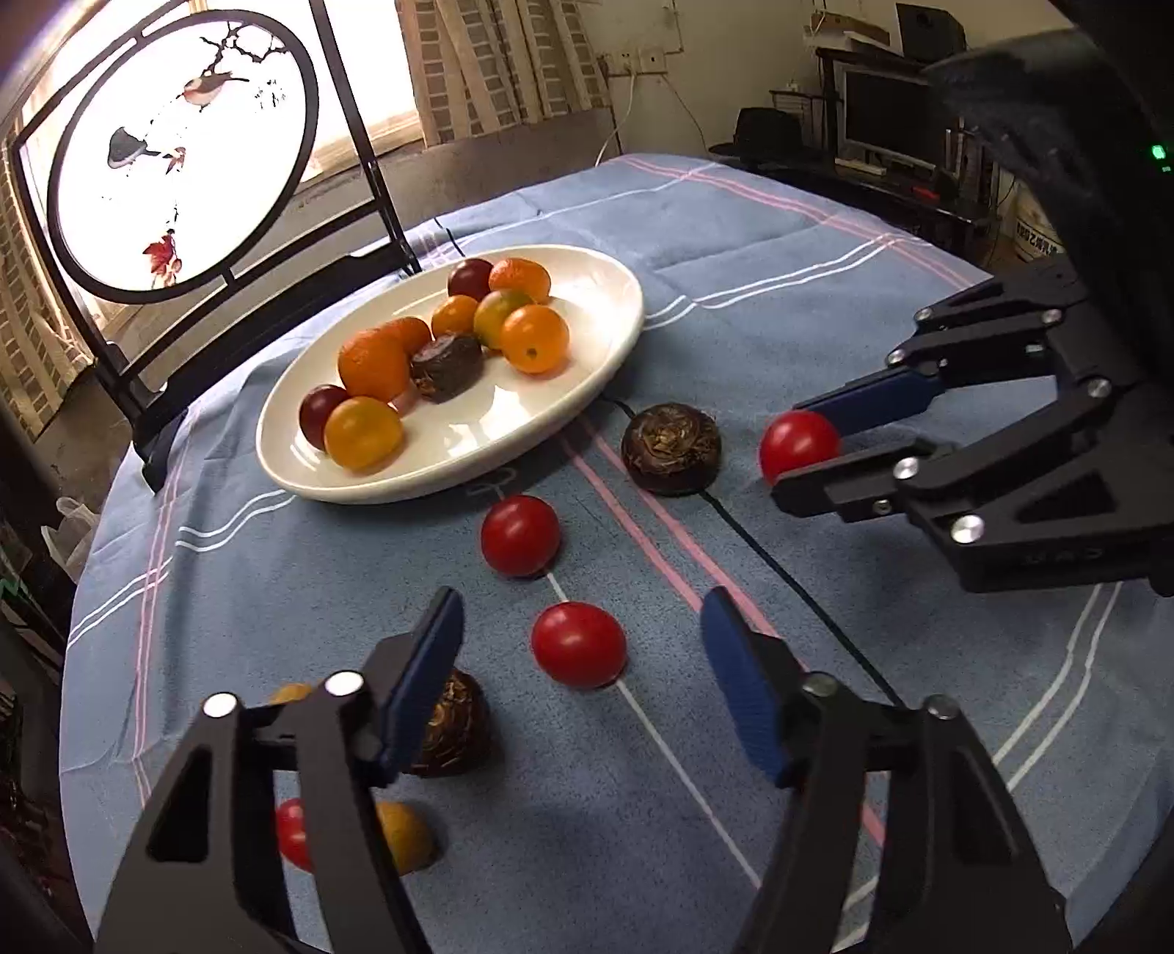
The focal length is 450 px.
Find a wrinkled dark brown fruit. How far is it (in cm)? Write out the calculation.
Location: (670, 448)
Opposite edges: (621, 449), (720, 449)
Apparent span = 720 − 621 = 99 px
Actual span ≈ 4.2 cm
Depth = focal length × actual span ÷ apparent span = 450 × 4.2 ÷ 99 = 19.1 cm
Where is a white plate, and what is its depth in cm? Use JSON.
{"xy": [458, 439], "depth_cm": 22.6}
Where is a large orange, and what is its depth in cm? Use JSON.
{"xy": [373, 362], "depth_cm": 22.3}
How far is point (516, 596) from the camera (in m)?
0.171
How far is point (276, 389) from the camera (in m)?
0.261
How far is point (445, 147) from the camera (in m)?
0.825
